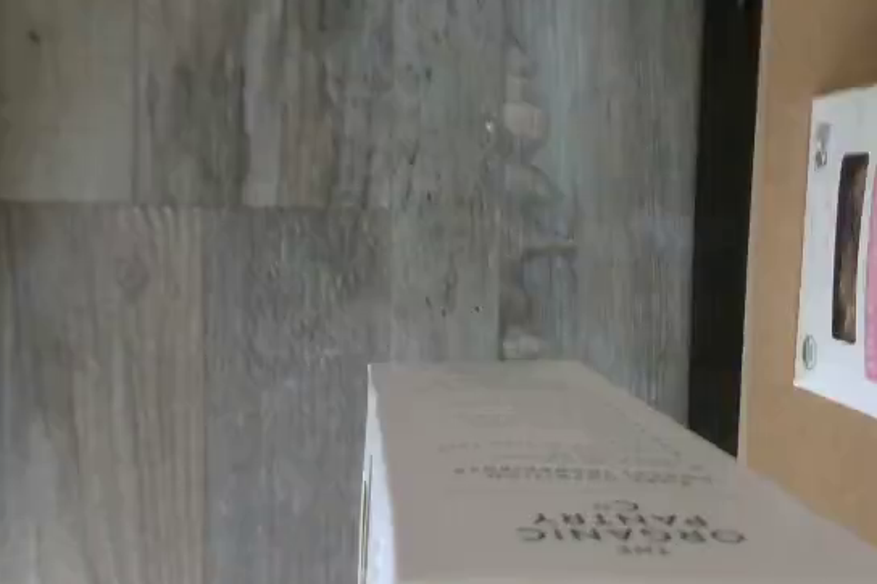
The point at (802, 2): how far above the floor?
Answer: 7.0 cm
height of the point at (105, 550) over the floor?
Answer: 0.0 cm
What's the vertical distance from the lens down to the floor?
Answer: 46.6 cm
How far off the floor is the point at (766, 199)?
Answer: 6.8 cm
